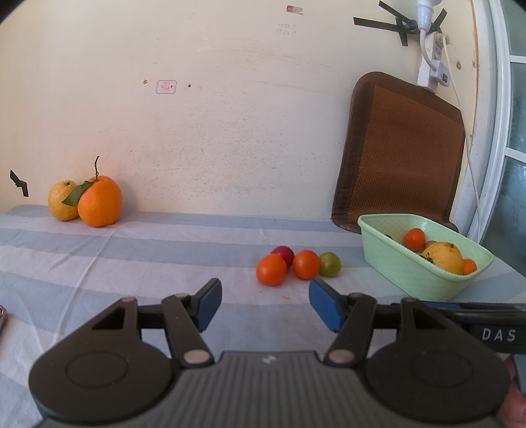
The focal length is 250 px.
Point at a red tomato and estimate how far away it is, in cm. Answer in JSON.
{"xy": [271, 269], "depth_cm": 23.1}
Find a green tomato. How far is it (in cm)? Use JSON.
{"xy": [331, 263], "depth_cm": 25.7}
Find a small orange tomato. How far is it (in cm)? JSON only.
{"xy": [470, 266], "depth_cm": 23.0}
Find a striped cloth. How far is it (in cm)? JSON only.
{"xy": [61, 272], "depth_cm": 18.9}
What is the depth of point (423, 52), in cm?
29.4
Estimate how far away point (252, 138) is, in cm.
39.0
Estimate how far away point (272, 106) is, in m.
0.373
